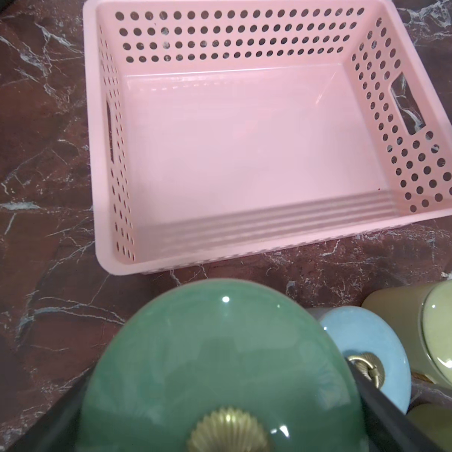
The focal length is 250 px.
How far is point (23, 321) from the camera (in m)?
0.235
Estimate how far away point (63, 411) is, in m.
0.067
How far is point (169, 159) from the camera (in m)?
0.295
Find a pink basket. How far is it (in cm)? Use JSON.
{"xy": [263, 137], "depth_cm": 31.9}
